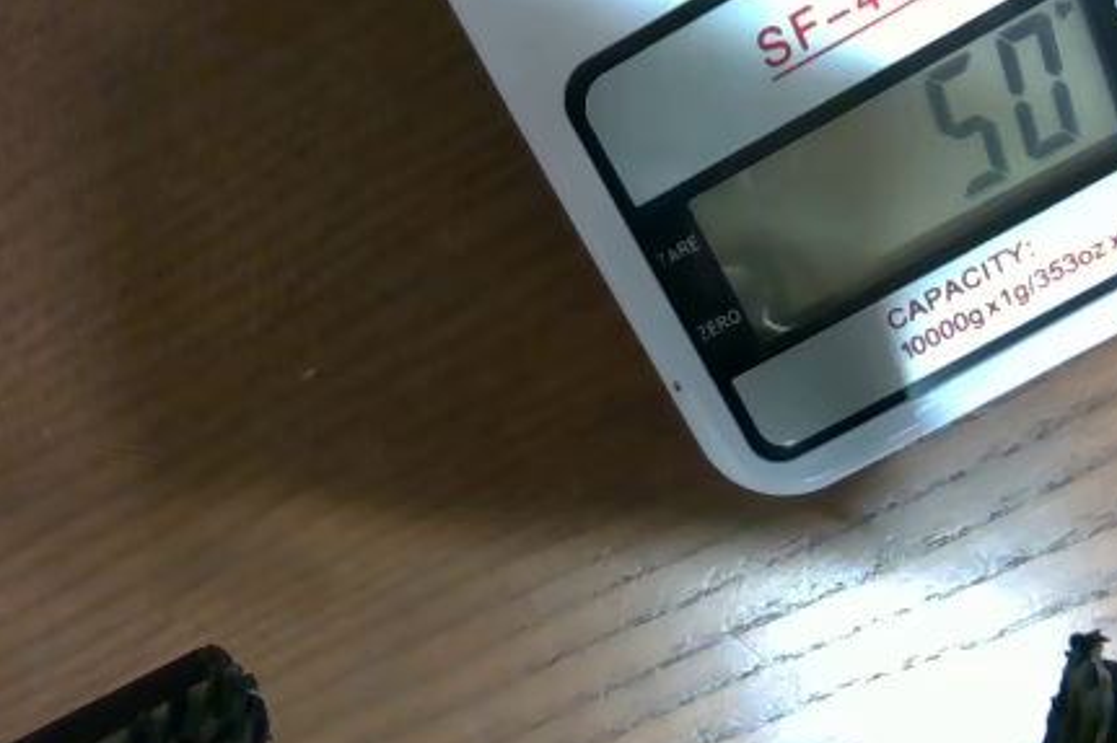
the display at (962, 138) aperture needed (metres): 0.02
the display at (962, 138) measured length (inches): 2
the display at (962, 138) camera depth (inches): 4
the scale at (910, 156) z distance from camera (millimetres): 102
